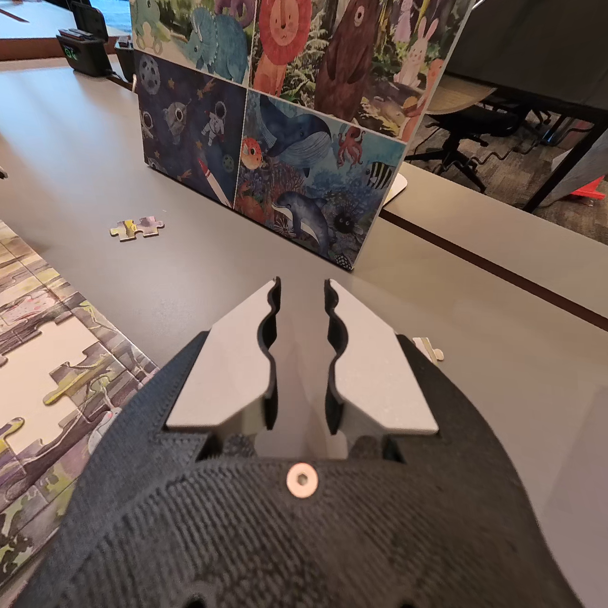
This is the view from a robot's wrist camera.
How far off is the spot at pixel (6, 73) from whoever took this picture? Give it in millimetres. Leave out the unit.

464

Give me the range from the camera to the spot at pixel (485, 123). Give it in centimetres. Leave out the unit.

151.5

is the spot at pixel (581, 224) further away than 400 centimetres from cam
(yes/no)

No.

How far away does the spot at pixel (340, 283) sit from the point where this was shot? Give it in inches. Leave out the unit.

9.6

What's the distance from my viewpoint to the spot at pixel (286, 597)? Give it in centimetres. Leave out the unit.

3.7

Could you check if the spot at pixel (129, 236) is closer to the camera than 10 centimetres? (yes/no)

No.

